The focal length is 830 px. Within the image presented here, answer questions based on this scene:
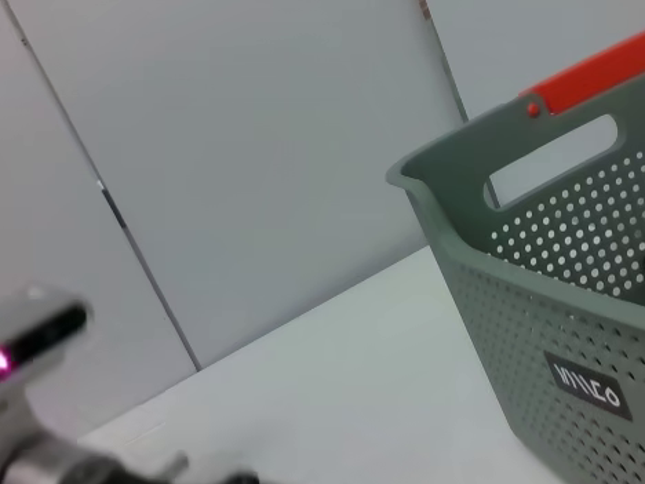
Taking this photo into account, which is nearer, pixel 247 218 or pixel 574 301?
pixel 574 301

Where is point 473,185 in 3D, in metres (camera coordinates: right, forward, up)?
(0.099, 0.541, 0.037)

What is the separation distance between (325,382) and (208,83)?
1.070 feet

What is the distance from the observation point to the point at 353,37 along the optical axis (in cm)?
88.1

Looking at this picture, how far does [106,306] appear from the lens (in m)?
0.848

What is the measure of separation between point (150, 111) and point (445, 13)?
0.324 meters

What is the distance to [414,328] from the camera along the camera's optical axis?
2.465 ft

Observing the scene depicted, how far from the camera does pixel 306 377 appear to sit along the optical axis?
0.755 meters

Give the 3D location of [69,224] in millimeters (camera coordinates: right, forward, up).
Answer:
(-246, 825, 18)

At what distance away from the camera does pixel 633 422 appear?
36.1 centimetres

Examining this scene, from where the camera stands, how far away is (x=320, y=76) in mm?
878

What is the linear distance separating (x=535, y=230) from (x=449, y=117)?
394mm

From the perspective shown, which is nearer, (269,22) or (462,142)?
(462,142)

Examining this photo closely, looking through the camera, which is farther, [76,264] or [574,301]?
[76,264]

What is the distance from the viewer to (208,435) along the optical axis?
734 mm

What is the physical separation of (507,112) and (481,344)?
157 mm

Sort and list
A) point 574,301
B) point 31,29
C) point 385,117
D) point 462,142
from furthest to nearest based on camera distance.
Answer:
point 385,117, point 31,29, point 462,142, point 574,301

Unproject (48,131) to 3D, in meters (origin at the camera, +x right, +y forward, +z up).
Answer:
(-0.260, 0.806, 0.105)

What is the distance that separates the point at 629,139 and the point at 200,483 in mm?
412

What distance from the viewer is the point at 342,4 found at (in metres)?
0.871

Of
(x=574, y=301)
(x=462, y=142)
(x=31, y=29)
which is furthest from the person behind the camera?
(x=31, y=29)

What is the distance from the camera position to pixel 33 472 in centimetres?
43.0

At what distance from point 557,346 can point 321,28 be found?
0.563 m
